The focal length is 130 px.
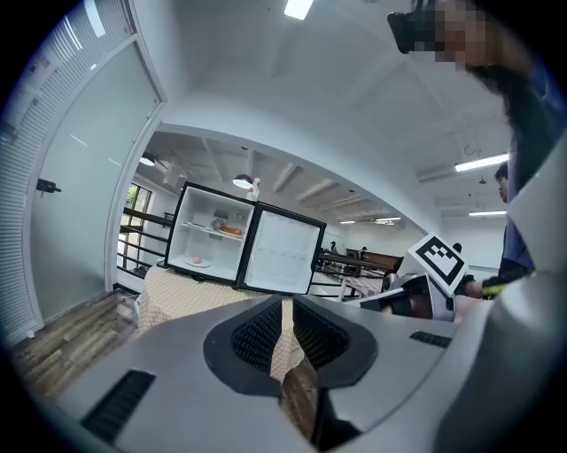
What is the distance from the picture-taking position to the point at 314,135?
168.1cm

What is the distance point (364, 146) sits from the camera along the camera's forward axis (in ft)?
6.424

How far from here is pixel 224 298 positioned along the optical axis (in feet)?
1.774

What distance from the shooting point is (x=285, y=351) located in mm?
343

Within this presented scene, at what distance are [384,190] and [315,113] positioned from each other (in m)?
1.786

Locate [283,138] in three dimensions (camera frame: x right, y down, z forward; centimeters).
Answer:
(-2.6, -116.3, 154.8)

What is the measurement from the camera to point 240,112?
1.386 metres

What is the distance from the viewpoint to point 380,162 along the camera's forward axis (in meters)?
2.081

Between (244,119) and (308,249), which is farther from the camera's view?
(244,119)

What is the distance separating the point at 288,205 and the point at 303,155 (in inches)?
127.12

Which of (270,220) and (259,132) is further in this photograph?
(259,132)

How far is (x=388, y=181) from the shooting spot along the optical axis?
2.149m

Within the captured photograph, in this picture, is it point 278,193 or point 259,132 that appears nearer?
point 259,132

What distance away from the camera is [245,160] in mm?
3859

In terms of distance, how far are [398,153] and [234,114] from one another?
331.8 cm

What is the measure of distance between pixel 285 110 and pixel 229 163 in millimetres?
3159

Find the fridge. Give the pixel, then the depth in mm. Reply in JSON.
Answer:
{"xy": [244, 251], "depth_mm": 651}

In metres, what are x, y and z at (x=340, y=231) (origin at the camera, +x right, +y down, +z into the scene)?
(2.086, 0.136, 4.807)
